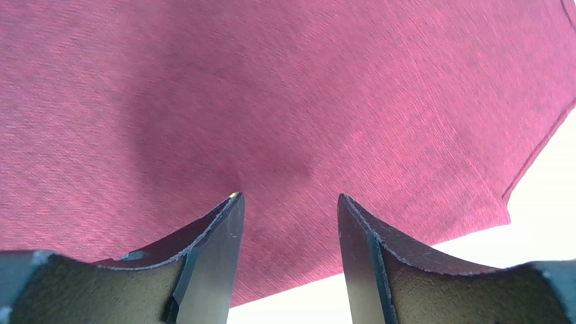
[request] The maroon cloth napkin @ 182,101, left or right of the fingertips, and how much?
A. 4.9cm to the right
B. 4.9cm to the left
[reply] B. 4.9cm to the left
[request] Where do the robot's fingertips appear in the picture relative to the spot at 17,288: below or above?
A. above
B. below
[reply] A. above
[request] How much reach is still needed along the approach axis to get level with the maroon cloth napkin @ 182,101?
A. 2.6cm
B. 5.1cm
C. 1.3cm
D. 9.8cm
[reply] A. 2.6cm
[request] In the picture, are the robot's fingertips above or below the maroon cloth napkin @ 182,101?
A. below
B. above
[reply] A. below
